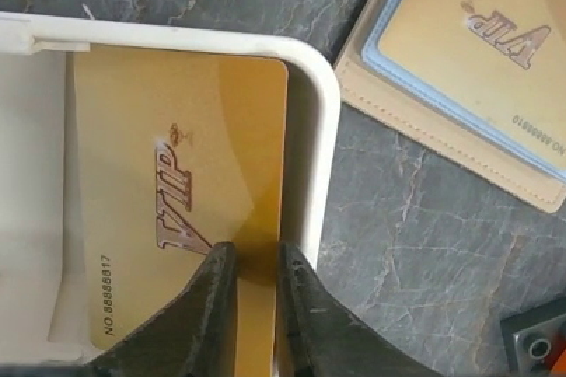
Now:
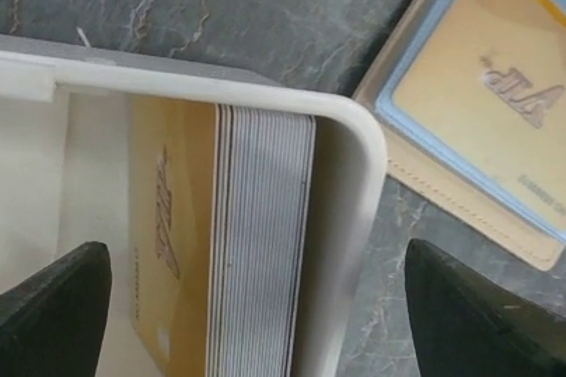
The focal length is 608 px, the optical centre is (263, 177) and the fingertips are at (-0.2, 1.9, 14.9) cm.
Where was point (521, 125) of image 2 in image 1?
[510, 66]
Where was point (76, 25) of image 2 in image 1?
[81, 2]
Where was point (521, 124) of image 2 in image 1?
[510, 65]
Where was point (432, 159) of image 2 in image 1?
[423, 104]
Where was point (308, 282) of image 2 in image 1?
[291, 227]
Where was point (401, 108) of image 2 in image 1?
[387, 57]
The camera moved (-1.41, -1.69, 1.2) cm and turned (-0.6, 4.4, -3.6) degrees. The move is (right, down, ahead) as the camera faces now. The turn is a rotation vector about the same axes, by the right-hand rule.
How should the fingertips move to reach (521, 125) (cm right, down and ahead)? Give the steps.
In image 1: (510, 66)
Lens distortion: small
With the camera's turn undone = (510, 66) rotated by (0.6, -4.4, 3.6) degrees = (464, 76)
Shift in x = 464 − 521 = -57 px
Pixels from centre = 464 − 263 = 201 px
Depth = (focal length × move right − pixels from centre × move ahead) / shift = (608 × (-1.41) − 201 × 1.2) / (-57) = (-857.28 − 241.2) / (-57) = -1098.48 / (-57) = 19.3 cm
Right of the camera = (x − centre x) × depth / focal length = (521 − 263) × 19.3 / 608 = 8.2 cm
Down from the camera = (y − centre y) × depth / focal length = (125 − 177) × 19.3 / 608 = -1.7 cm
Offset = (right, down, depth) − fingertips = (8.2, -1.7, 19.3) − (-0.2, 1.9, 14.9) = (8.4, -3.6, 4.4) cm
Would closing now pinch that exact spot? no
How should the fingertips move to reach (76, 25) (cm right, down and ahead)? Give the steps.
In image 1: (81, 2)
Lens distortion: small
With the camera's turn undone = (81, 2) rotated by (0.6, -4.4, 3.6) degrees = (40, -22)
Shift in y = -22 − 25 = -47 px
Pixels from centre = -22 − 177 = -199 px
Depth = (focal length × move down − pixels from centre × move ahead) / shift = (608 × (-1.69) − (-199) × 1.2) / (-47) = (-1027.52 − (-238.8)) / (-47) = -788.72 / (-47) = 16.8 cm
Right of the camera = (x − centre x) × depth / focal length = (76 − 263) × 16.8 / 608 = -5.2 cm
Down from the camera = (y − centre y) × depth / focal length = (25 − 177) × 16.8 / 608 = -4.2 cm
Offset = (right, down, depth) − fingertips = (-5.2, -4.2, 16.8) − (-0.2, 1.9, 14.9) = (-5.0, -6.1, 1.9) cm
Would closing now pinch that exact spot? no
